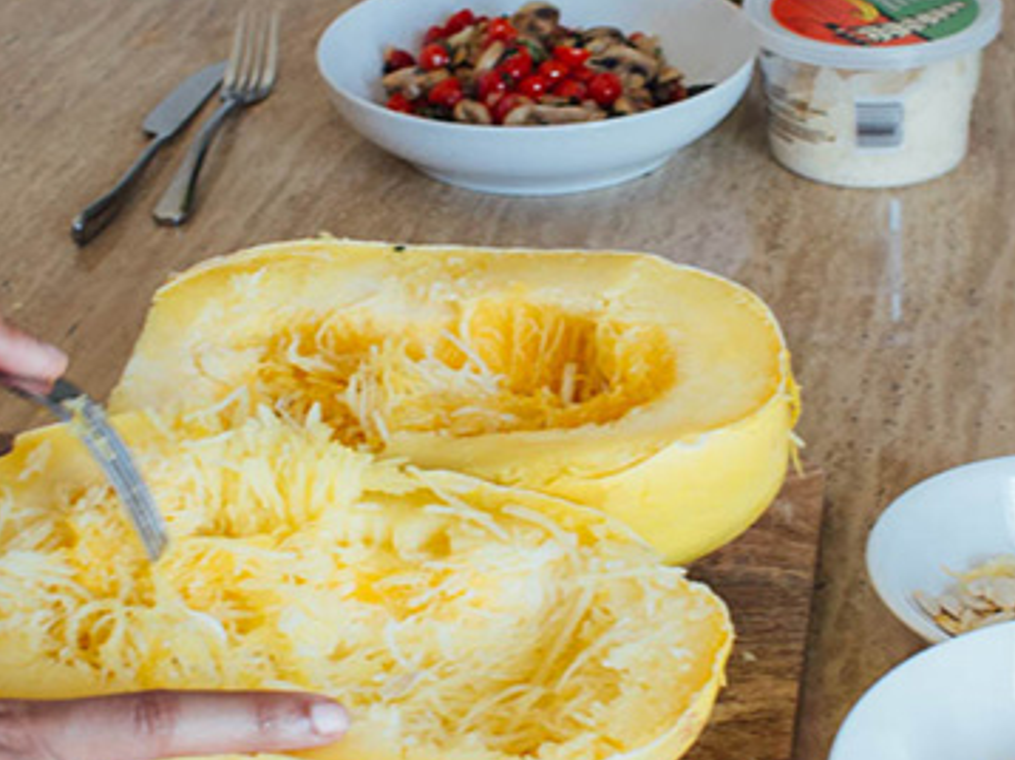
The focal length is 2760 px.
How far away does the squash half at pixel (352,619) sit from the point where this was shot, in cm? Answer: approximately 82.1 centimetres
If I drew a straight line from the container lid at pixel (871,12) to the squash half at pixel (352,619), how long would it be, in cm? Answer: approximately 43.4 centimetres
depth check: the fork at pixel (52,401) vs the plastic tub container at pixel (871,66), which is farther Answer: the plastic tub container
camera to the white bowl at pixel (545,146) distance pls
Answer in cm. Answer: approximately 110.4 centimetres
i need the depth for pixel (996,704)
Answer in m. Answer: approximately 0.793 metres
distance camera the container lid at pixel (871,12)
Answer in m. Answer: approximately 1.124 metres
